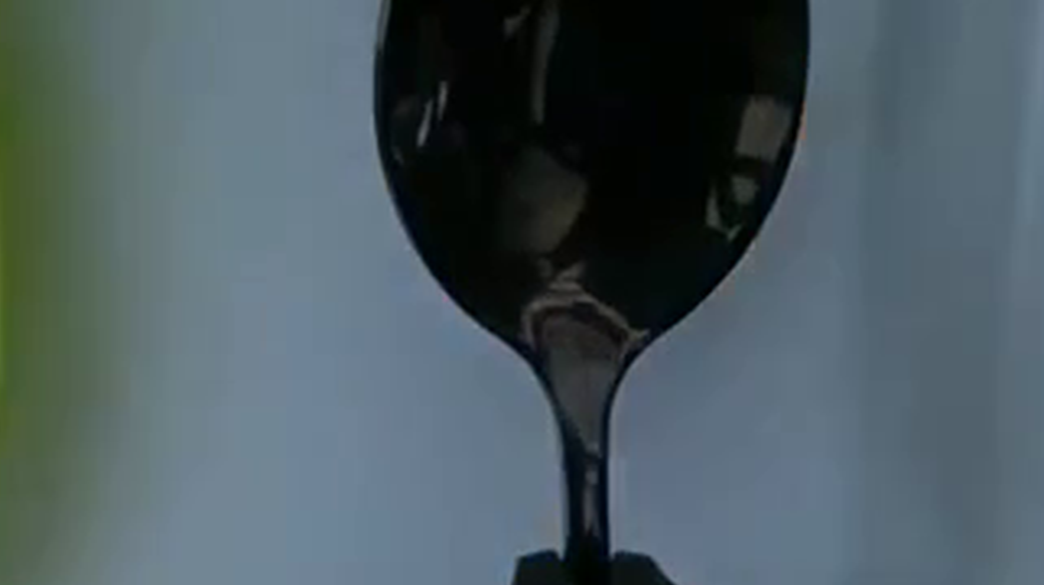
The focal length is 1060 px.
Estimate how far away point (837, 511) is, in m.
0.112
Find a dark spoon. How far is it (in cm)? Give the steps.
Position in the image: (593, 27)
Opposite edges: (404, 221), (762, 221)
Size in pixels = 762 - 404 = 358 px
Actual size ≈ 3.2 cm
Depth = focal length × actual size / size in pixels = 1060 × 3.2 / 358 = 9.5 cm
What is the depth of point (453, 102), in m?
0.091
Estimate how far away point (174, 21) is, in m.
0.115
